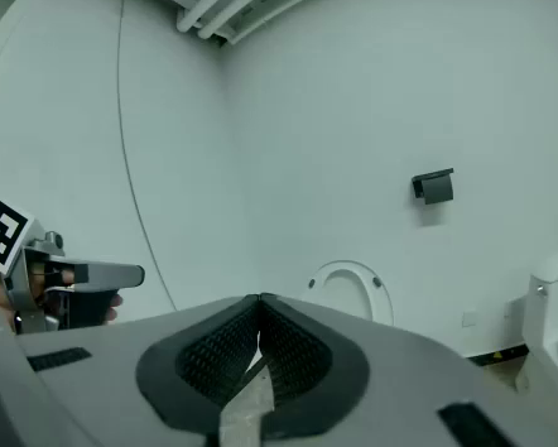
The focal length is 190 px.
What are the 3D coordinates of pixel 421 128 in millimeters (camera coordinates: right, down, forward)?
(707, -437, 749)

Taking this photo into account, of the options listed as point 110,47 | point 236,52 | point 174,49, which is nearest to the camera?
point 110,47

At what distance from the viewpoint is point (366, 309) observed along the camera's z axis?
69.0cm

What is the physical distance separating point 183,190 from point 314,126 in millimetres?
826

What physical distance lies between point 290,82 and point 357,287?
121.4cm

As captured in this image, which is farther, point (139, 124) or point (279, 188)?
point (279, 188)

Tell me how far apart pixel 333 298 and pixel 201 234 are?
73.6 cm

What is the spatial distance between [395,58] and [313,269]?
1.283 m

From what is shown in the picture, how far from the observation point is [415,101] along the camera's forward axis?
0.730m

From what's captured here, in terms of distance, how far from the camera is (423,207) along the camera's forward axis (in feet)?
2.646

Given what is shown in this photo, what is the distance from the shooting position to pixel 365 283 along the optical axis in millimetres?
700

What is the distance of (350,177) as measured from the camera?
3.150 ft

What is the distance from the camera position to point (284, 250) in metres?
1.212

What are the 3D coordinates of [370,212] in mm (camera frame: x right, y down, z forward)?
(469, -46, 936)

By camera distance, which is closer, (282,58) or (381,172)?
(381,172)

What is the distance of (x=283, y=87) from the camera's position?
3.485 ft

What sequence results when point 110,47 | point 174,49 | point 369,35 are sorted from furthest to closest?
point 174,49 → point 369,35 → point 110,47

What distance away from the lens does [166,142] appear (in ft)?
2.793

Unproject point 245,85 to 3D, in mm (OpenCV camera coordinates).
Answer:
(-243, -1049, 1204)

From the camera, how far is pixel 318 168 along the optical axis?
103.6 cm

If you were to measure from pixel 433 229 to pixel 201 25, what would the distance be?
78.52 inches

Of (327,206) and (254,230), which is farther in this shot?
(254,230)

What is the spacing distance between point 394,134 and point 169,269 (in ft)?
4.211
